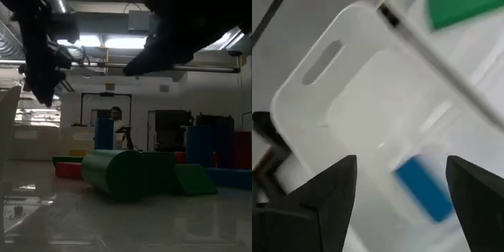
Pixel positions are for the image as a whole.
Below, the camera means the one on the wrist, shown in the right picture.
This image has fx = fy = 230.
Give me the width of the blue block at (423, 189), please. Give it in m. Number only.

0.026

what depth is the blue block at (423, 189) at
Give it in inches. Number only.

9.0

